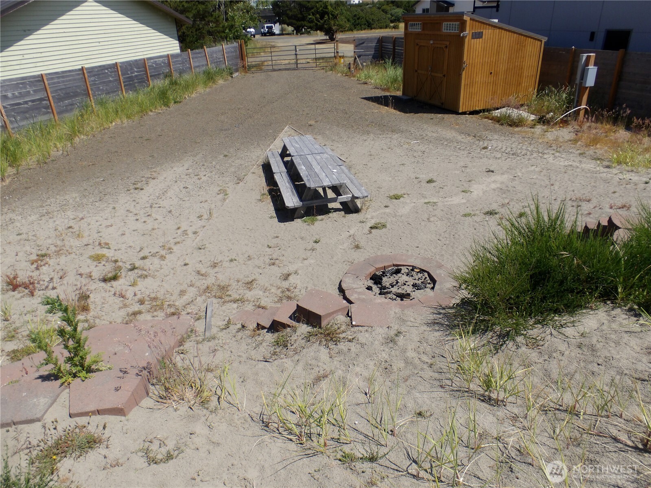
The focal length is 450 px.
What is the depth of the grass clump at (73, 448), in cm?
245.1
